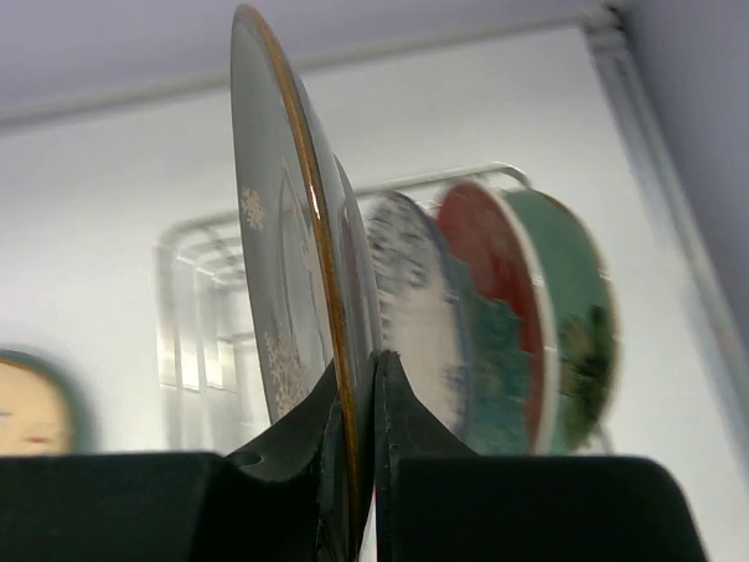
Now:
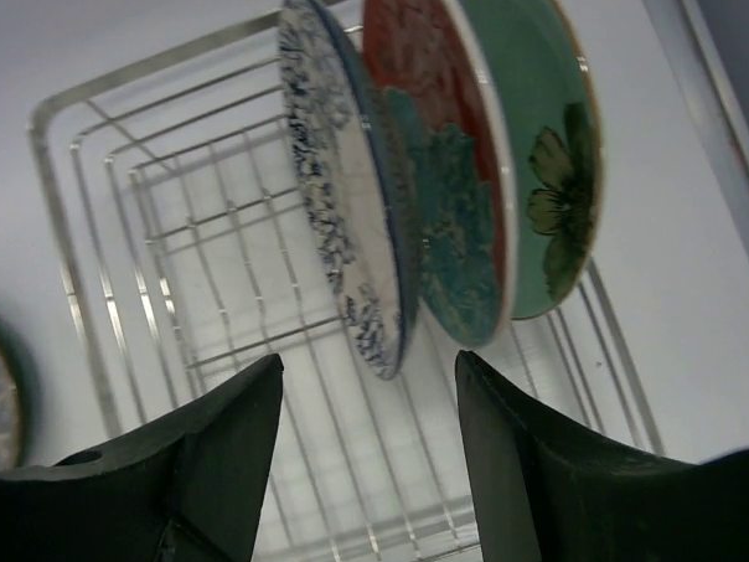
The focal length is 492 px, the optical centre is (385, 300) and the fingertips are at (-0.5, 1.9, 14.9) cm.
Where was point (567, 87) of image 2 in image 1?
[594, 294]
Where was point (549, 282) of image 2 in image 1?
[565, 434]
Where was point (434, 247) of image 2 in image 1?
[469, 385]
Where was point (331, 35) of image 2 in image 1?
[429, 230]
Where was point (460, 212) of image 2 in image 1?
[498, 366]
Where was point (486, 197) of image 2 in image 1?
[525, 364]
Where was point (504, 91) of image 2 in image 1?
[552, 293]
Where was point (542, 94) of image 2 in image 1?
[570, 291]
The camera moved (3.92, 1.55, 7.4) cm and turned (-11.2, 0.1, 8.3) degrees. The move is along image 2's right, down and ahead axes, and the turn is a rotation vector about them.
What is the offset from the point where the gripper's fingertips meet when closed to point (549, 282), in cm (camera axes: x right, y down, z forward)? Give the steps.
Same point in image 1: (565, 434)
Lens distortion: small
With the camera's turn undone = (565, 434) rotated by (11.2, -0.1, -8.3) degrees = (569, 309)
Parallax in y = 309 - 282 = 27 px
Pixels from centre = 309 - 300 = 9 px
Depth = (focal length * move down - pixels from centre * move ahead) / parallax = (492 * 1.55 - 9 * 7.4) / 27 = (762.6 - 66.6) / 27 = 696 / 27 = 25.8 cm
Right of the camera = (x - centre x) * depth / focal length = (549 - 385) * 25.8 / 492 = 8.6 cm
Down from the camera = (y - centre y) * depth / focal length = (282 - 300) * 25.8 / 492 = -0.9 cm
Offset = (right, down, depth) - fingertips = (8.6, -0.9, 25.8) - (-0.5, 1.9, 14.9) = (9.1, -2.8, 10.9) cm
Is that point where the fingertips would close? no
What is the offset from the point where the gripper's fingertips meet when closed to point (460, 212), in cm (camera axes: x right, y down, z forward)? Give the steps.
Same point in image 1: (498, 366)
Lens distortion: small
With the camera's turn undone = (498, 366) rotated by (11.2, -0.1, -8.3) degrees = (498, 253)
Parallax in y = 253 - 212 = 41 px
Pixels from centre = 253 - 300 = -47 px
Depth = (focal length * move down - pixels from centre * move ahead) / parallax = (492 * 1.55 - (-47) * 7.4) / 41 = (762.6 - (-347.8)) / 41 = 1110.4 / 41 = 27.1 cm
Right of the camera = (x - centre x) * depth / focal length = (460 - 385) * 27.1 / 492 = 4.1 cm
Down from the camera = (y - centre y) * depth / focal length = (212 - 300) * 27.1 / 492 = -4.8 cm
Offset = (right, down, depth) - fingertips = (4.1, -4.8, 27.1) - (-0.5, 1.9, 14.9) = (4.6, -6.7, 12.2) cm
Is that point where the fingertips would close? no
